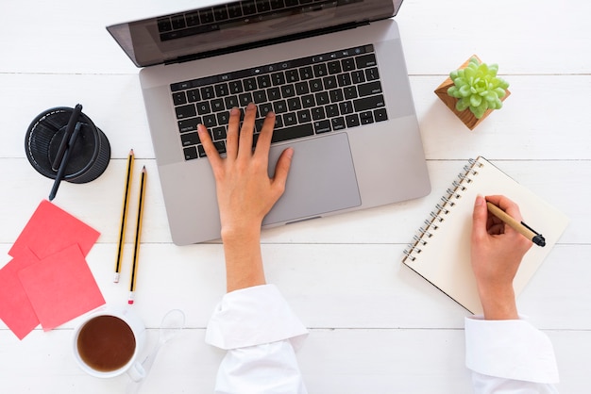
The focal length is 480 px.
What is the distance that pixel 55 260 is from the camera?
0.80 metres

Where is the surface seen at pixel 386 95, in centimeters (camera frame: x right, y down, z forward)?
(15, -16, 76)

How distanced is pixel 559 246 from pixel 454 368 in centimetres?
27

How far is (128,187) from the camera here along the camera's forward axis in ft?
2.64

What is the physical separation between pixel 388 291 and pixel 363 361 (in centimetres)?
13

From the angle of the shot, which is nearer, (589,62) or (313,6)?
(313,6)

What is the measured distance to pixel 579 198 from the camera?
82 cm

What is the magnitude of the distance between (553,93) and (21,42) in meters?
0.92

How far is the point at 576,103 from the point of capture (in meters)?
0.82

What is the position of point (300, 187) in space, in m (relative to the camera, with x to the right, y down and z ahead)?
(0.01, -0.02, 0.77)

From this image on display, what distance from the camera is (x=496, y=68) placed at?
73 cm

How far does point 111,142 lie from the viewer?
0.81m

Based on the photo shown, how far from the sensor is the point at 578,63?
0.82m

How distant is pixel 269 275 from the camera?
2.65 feet

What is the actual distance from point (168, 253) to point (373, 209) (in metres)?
0.36

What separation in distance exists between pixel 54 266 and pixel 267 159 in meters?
0.41

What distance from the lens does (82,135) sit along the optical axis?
759 millimetres

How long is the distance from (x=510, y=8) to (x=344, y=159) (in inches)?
15.8

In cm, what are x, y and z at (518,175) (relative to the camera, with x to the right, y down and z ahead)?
(38, -4, 82)
